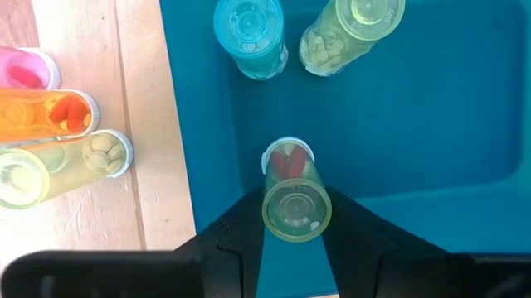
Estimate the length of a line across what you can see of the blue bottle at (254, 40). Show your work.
Actual span ≈ 2.1 cm
Edges: (218, 40), (283, 40)
Span in the image = 283 − 218 = 65 px
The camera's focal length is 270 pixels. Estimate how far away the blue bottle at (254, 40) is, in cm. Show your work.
Distance from the camera = focal length × actual span ÷ span in the image = 270 × 2.1 ÷ 65 = 8.7 cm
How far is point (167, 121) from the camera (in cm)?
15.2
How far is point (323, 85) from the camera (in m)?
0.150
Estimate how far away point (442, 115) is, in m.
0.153
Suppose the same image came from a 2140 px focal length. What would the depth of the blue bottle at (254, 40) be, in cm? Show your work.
Distance from the camera = focal length × actual span ÷ span in the image = 2140 × 2.1 ÷ 65 = 69.1 cm
